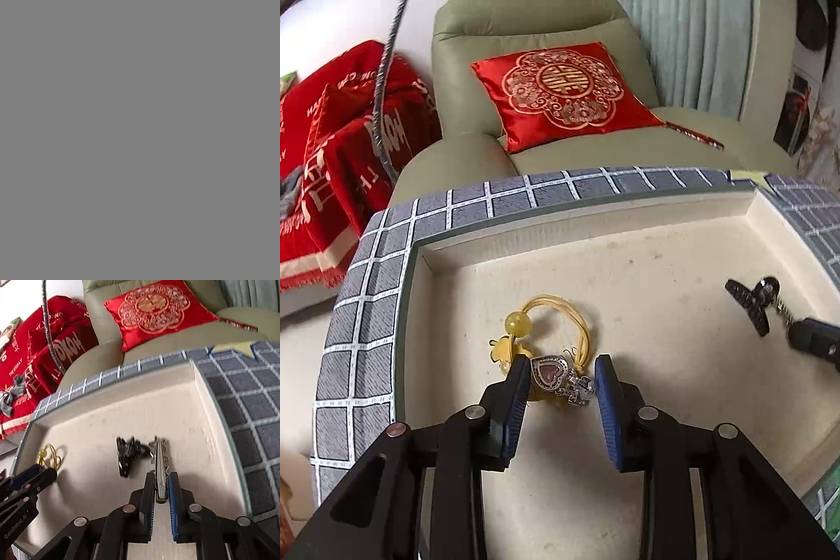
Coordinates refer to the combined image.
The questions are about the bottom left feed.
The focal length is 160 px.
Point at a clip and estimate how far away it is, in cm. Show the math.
Location: (127, 454)
Edge pixels: (117, 457), (151, 454)
Apparent size = √((151 - 117)² + (457 - 454)²) = 34 px
Physical size ≈ 3.2 cm
Distance = focal length × physical size / apparent size = 160 × 3.2 / 34 = 15.1 cm
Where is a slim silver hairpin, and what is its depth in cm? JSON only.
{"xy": [161, 465], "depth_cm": 13.5}
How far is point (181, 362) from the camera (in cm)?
16.9
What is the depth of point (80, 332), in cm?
81.9
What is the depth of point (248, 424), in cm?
14.2
